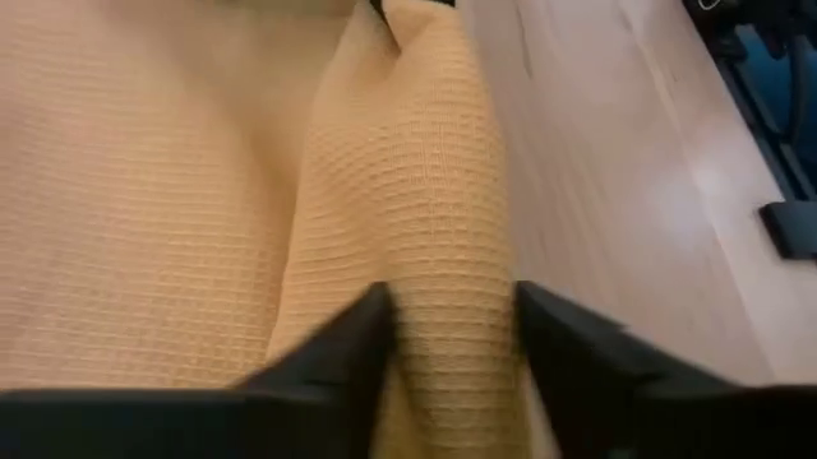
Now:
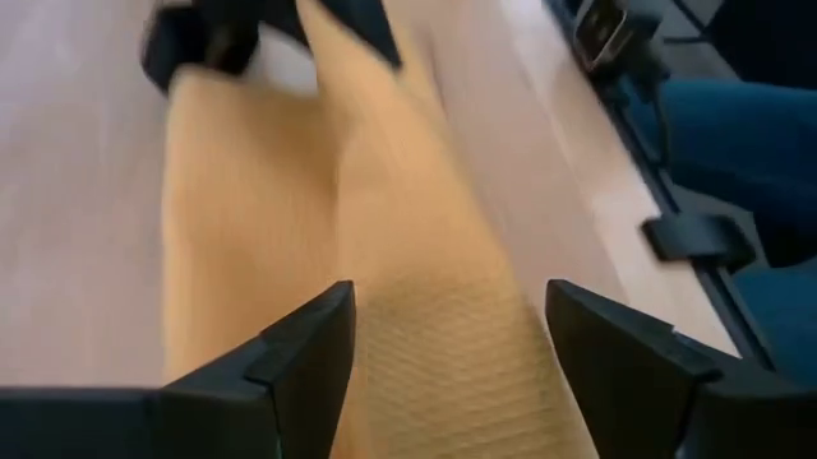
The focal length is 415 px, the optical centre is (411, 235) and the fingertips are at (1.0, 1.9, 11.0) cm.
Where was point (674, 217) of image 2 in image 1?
[800, 204]
